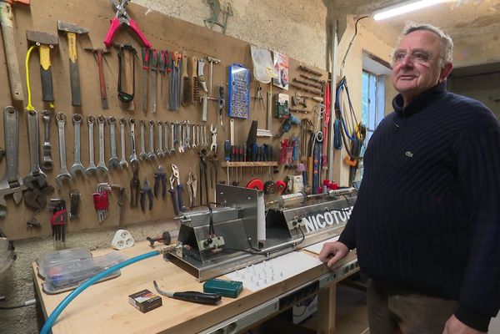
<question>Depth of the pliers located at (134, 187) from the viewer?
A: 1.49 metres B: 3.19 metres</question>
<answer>A</answer>
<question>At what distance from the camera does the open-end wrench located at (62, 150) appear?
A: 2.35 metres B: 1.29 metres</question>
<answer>B</answer>
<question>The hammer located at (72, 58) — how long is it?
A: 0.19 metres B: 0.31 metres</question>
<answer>B</answer>
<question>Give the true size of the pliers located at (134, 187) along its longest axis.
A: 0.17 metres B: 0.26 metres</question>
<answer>A</answer>
